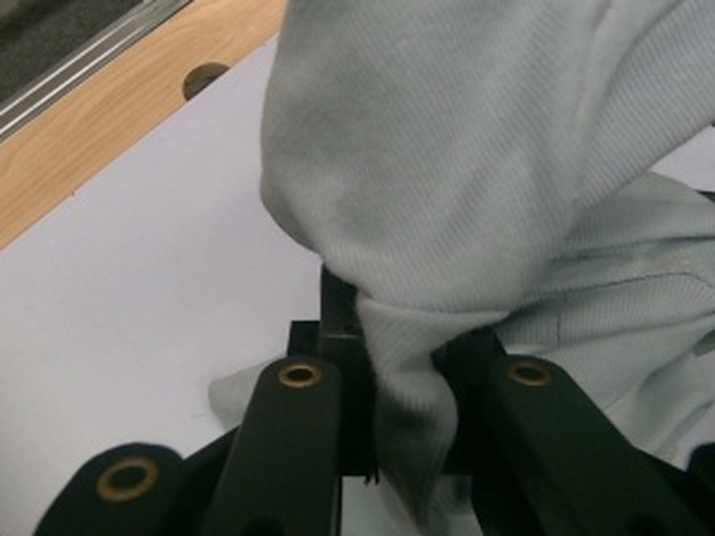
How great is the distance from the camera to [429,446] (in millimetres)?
79

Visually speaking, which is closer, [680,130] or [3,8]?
[680,130]

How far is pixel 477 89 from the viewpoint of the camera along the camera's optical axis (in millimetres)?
75

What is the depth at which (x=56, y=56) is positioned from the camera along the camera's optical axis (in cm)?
117.0

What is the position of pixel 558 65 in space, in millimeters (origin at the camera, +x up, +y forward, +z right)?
(28, 73, 28)

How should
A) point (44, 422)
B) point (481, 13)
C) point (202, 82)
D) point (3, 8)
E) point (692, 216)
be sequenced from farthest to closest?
point (3, 8) > point (202, 82) > point (44, 422) > point (692, 216) > point (481, 13)

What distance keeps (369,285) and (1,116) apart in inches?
53.20

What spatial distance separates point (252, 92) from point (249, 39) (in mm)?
76

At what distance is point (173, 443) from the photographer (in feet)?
1.103

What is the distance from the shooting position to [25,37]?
1182mm

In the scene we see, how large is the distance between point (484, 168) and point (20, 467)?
377mm

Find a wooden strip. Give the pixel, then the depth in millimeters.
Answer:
(1, 180), 412 millimeters

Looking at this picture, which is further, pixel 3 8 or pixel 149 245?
pixel 3 8

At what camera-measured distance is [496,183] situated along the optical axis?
0.253ft

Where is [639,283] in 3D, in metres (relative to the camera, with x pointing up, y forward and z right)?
(-0.003, 0.118, 0.062)

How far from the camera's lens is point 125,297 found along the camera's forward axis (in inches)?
14.41

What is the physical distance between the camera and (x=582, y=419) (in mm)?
65

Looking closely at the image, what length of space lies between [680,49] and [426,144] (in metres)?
0.037

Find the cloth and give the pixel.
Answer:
[491,192]
